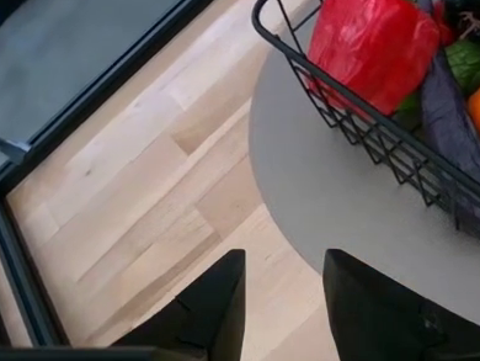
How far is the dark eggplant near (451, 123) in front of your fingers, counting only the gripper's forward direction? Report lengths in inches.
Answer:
6.1 in
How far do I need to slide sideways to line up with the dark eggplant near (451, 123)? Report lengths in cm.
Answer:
12.0 cm right
